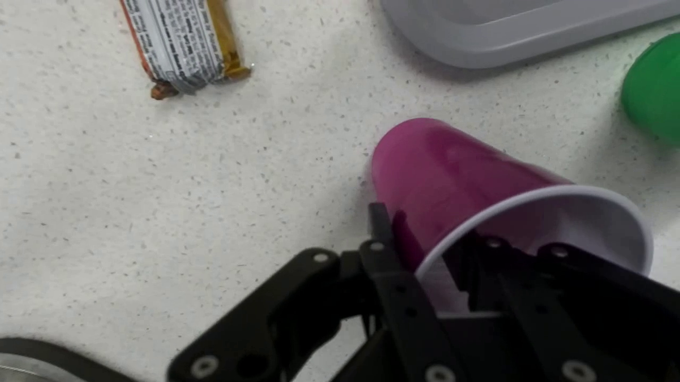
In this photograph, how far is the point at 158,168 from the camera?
0.226 metres

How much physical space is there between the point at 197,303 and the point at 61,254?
0.293 ft

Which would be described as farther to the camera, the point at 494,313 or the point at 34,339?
the point at 34,339

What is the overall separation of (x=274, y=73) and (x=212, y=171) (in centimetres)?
6.9

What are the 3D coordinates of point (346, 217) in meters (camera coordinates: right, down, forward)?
(0.002, 0.020, 0.253)

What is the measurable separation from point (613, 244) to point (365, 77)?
0.140 meters

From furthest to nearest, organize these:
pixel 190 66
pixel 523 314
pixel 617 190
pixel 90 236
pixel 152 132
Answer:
1. pixel 617 190
2. pixel 90 236
3. pixel 152 132
4. pixel 190 66
5. pixel 523 314

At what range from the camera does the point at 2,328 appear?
265 mm

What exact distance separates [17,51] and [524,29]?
257 millimetres

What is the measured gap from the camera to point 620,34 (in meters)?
0.217

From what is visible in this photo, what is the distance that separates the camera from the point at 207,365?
8.1cm

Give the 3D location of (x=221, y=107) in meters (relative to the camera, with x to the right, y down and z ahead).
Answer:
(-0.067, -0.043, 0.214)

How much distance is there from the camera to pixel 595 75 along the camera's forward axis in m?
0.226

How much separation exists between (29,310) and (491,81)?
33.1 cm

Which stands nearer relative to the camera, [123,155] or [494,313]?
[494,313]

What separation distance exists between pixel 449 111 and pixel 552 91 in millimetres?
62

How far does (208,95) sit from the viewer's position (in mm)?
211

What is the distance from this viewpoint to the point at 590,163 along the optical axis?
252mm

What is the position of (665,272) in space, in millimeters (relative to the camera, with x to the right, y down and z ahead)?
(249, 67, 300)

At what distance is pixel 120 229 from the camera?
0.791 feet

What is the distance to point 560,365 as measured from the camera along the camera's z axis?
7.1cm

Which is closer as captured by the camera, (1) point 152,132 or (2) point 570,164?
(1) point 152,132

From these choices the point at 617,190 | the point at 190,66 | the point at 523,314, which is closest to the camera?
the point at 523,314
